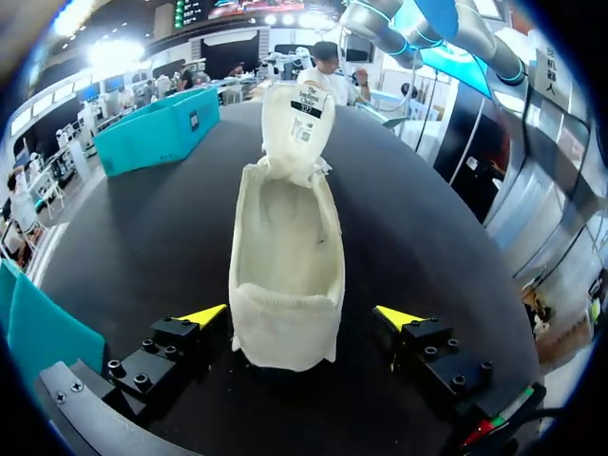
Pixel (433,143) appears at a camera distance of 60 inches.
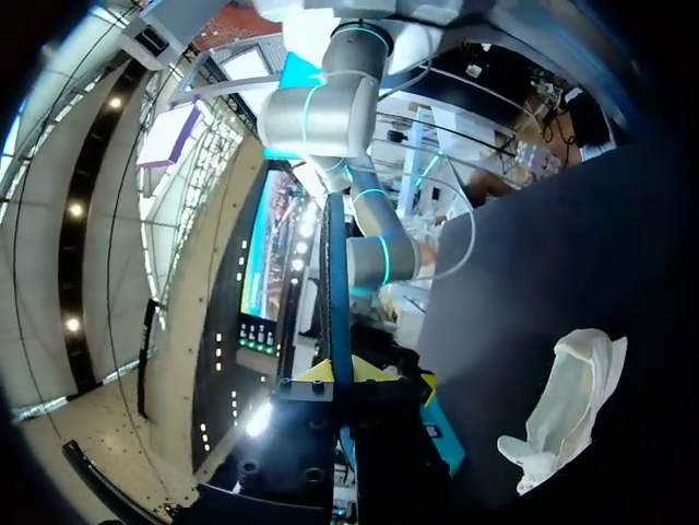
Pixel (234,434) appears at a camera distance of 192 inches.
